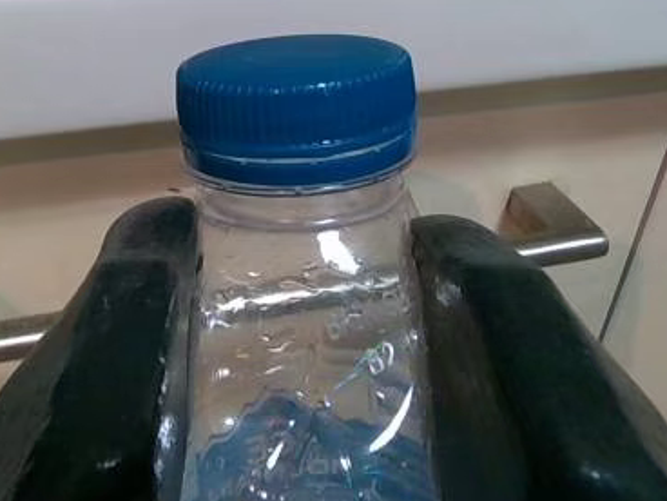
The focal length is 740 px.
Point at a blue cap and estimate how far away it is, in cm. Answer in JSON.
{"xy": [298, 106], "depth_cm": 8.0}
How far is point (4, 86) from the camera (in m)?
0.154
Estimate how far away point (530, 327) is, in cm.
6.9
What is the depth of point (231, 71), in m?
0.087
